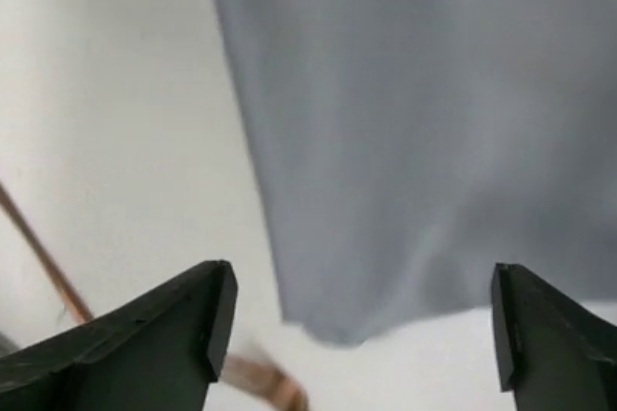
The left/right gap between the gripper fingers and the cloth near (x=565, y=57) measures seven centimetres right.
The cloth near (x=565, y=57) lies ahead of the gripper tips, along the gripper axis, by nine centimetres.
